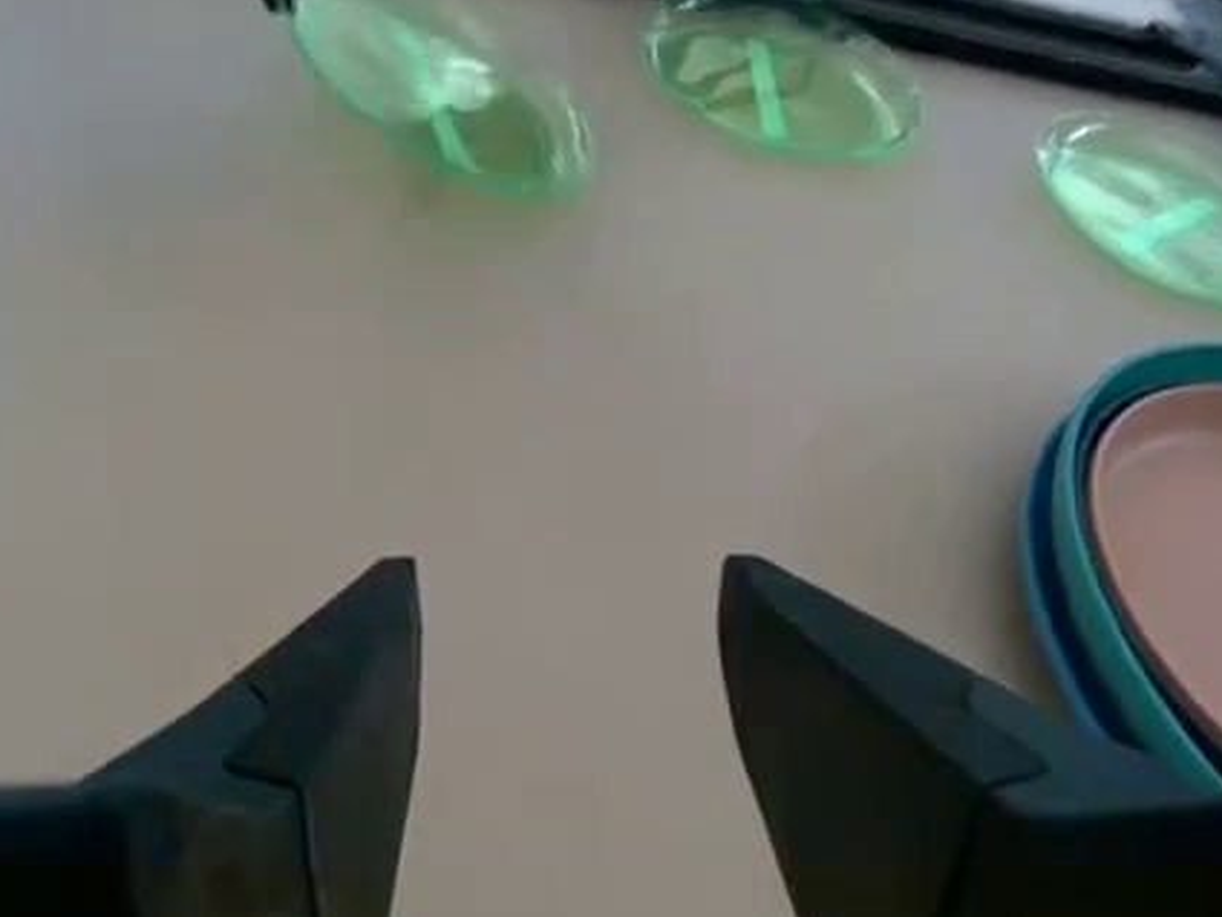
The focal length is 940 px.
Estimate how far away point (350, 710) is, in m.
0.070
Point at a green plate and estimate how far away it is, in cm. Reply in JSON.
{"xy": [396, 47], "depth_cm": 40.6}
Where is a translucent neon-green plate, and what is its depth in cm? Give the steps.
Pixel: (785, 76)
Endpoints: (648, 20), (916, 127)
Size in pixels = √((916 − 648)² + (127 − 20)²) = 289 px
True size ≈ 15.3 cm
Distance = focal length × true size ÷ size in pixels = 940 × 15.3 ÷ 289 = 49.8 cm
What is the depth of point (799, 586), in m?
0.097
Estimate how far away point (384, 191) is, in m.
0.385
